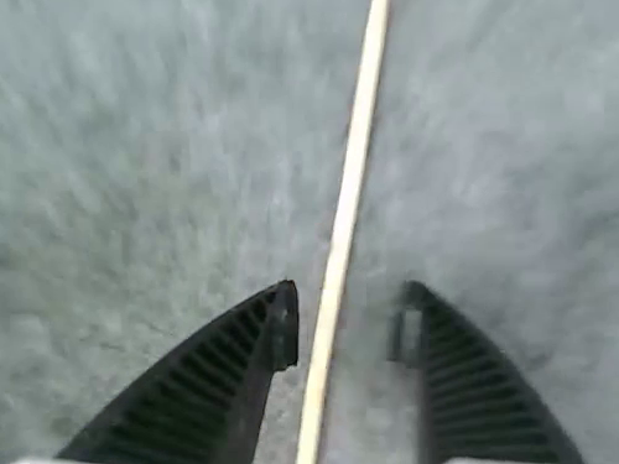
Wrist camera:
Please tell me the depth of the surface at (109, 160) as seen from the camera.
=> 0.164 m, roughly.
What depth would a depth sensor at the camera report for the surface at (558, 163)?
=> It's 0.171 m away.
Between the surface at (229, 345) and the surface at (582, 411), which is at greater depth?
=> The surface at (582, 411) lies farther out.
